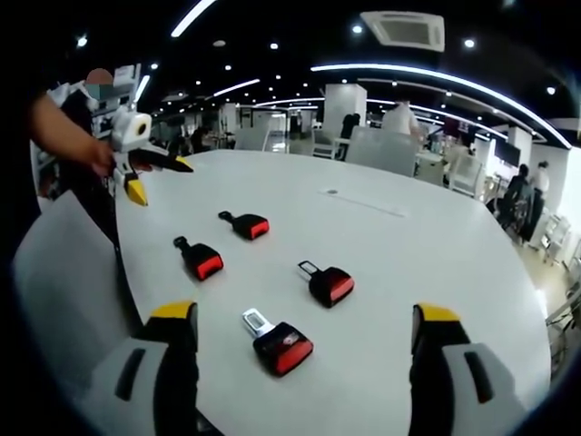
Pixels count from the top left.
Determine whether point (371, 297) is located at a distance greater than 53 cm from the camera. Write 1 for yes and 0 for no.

0

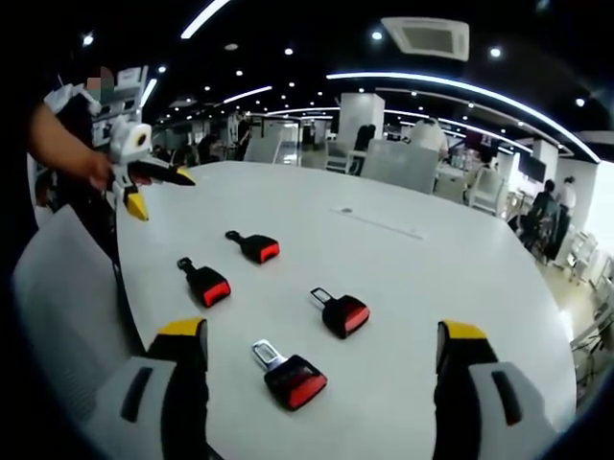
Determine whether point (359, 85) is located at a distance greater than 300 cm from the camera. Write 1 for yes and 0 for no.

1

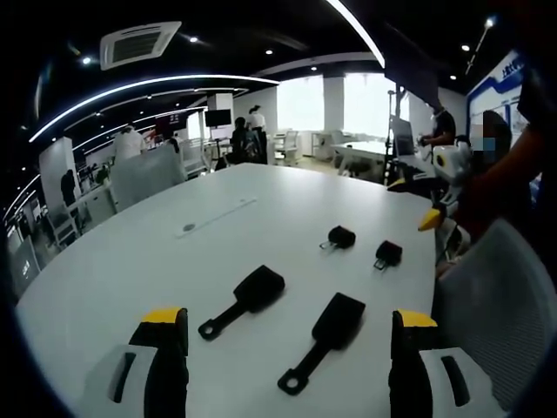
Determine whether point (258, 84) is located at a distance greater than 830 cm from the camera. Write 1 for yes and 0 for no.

0

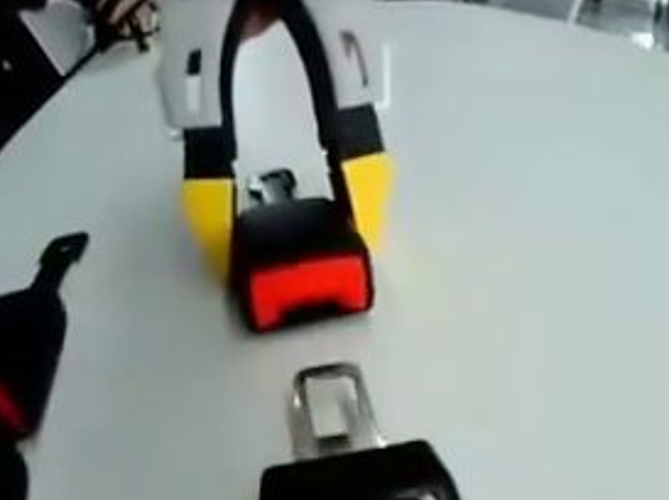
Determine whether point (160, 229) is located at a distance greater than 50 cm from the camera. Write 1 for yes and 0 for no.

0

